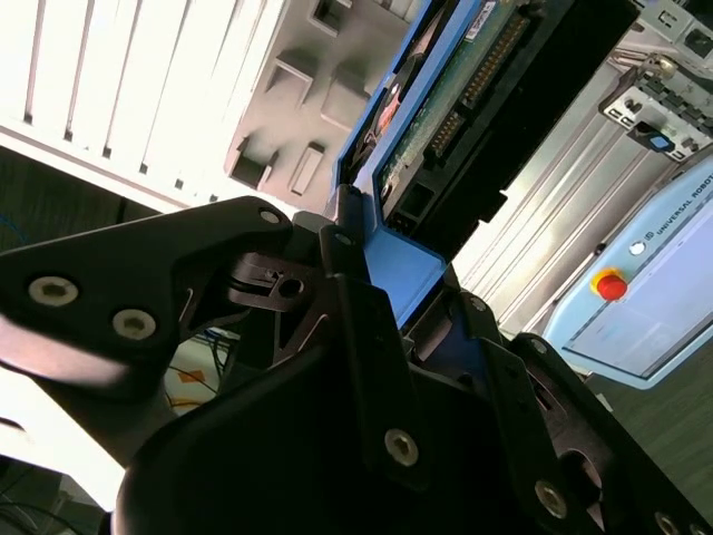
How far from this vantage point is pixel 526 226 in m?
0.521

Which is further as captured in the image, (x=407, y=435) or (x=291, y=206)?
(x=291, y=206)

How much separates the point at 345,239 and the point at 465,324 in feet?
0.132

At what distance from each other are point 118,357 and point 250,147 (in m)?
0.428

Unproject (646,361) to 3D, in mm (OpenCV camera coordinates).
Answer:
(396, 132, 593)

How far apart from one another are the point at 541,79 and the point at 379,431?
9.5 centimetres

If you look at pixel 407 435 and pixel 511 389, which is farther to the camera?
pixel 511 389

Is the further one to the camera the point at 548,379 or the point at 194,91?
the point at 194,91

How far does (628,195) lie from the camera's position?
1.642 feet

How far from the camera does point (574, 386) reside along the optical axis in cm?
11.2

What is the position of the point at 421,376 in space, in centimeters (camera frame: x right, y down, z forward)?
(1.4, 2.3, 9.2)

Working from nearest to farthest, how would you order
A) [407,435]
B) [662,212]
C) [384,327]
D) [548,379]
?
1. [407,435]
2. [384,327]
3. [548,379]
4. [662,212]

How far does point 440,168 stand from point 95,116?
45.7 centimetres

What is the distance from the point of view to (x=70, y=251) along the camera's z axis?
7.6 centimetres

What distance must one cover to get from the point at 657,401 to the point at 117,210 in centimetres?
225.2

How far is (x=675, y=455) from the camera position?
2.059 metres

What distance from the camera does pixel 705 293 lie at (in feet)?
1.758

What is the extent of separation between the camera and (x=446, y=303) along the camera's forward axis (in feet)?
0.446

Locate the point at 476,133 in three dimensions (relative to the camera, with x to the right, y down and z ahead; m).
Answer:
(0.033, -0.036, 0.119)

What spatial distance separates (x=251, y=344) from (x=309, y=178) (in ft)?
3.053

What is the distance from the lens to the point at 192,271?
0.091 meters

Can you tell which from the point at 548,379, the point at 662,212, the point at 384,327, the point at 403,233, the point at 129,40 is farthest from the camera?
the point at 662,212

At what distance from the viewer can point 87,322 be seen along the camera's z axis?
0.215 feet
